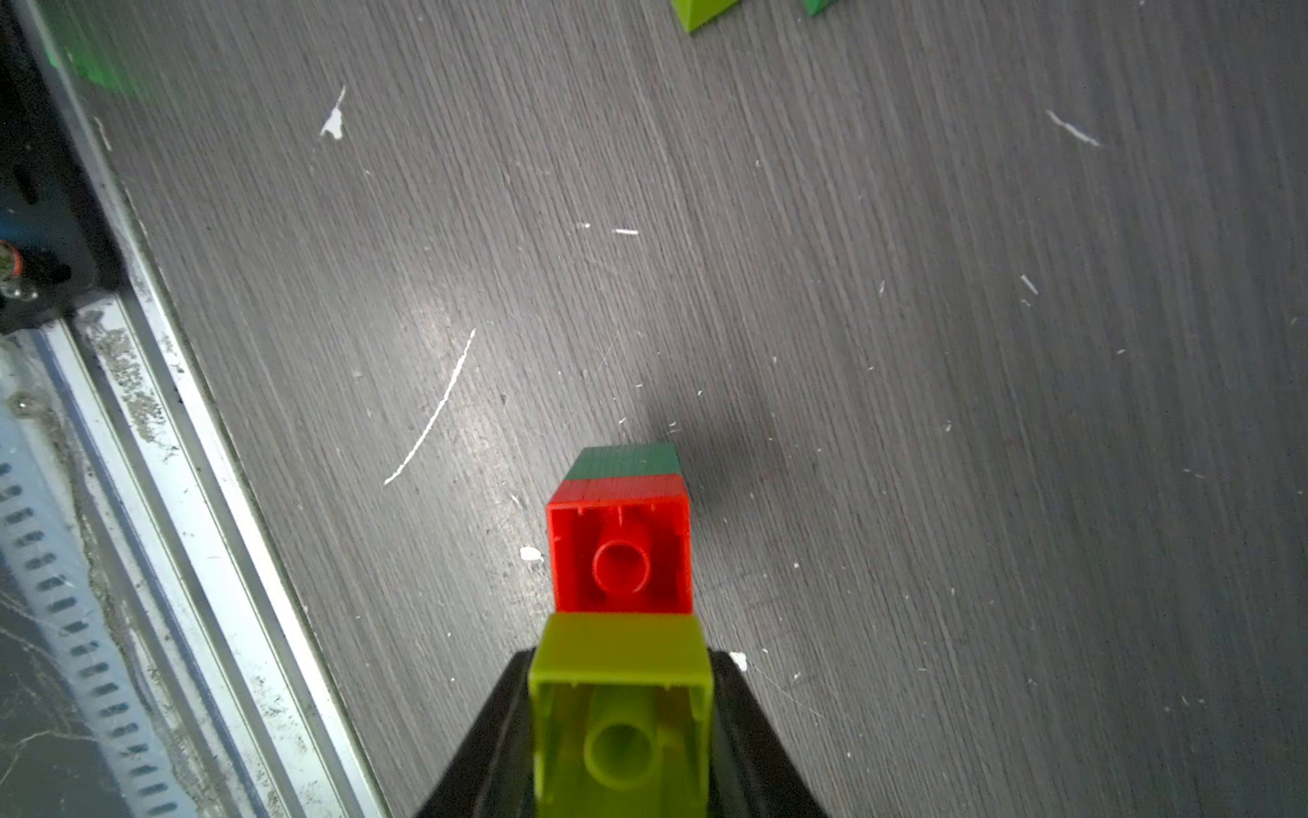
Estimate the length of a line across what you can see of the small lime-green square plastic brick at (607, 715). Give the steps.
Physical span ≈ 3.0 cm
Edges: (532, 715), (709, 715)
Apparent span = 709 - 532 = 177 px
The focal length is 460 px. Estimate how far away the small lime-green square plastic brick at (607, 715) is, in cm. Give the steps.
Depth = focal length × physical span / apparent span = 460 × 3.0 / 177 = 7.8 cm
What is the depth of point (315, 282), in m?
0.199
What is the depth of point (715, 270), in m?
0.189
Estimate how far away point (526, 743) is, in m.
0.071
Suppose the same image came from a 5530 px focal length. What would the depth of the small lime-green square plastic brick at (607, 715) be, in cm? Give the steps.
Depth = focal length × physical span / apparent span = 5530 × 3.0 / 177 = 93.7 cm
